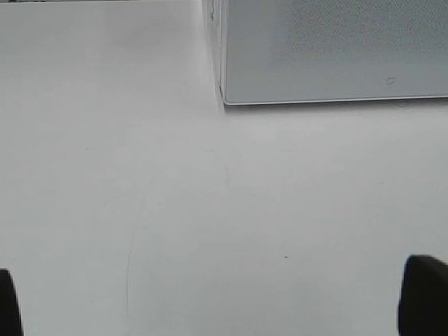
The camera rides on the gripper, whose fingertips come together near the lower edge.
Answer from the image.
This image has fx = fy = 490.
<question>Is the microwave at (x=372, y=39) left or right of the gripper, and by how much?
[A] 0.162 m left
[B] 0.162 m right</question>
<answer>[B] 0.162 m right</answer>
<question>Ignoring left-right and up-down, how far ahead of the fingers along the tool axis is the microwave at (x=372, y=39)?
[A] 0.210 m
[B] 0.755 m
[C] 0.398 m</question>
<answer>[C] 0.398 m</answer>
